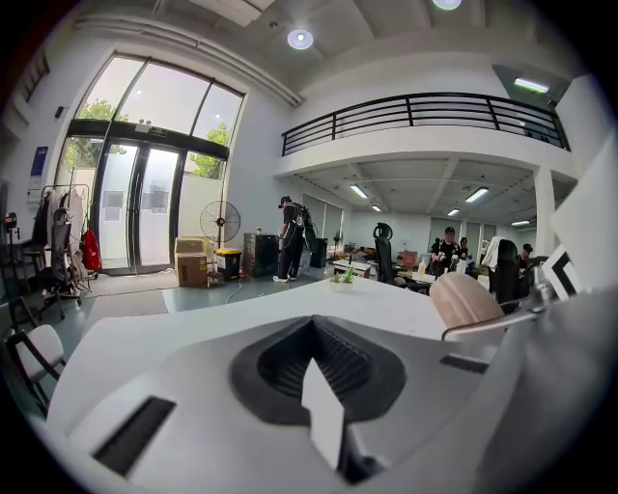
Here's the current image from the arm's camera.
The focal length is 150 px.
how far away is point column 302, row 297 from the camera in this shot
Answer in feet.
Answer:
About 1.8 feet.
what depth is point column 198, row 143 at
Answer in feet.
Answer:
Depth: 6.9 feet.
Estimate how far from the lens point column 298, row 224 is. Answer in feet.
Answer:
I'd say 8.6 feet.
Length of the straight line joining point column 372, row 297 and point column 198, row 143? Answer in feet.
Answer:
Just about 12.2 feet.
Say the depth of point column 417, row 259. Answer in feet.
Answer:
Close to 17.8 feet.
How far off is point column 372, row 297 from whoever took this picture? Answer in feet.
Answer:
I'd estimate 1.9 feet.
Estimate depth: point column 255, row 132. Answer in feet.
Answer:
Roughly 9.4 feet.
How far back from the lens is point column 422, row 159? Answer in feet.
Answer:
Maybe 6.9 feet.
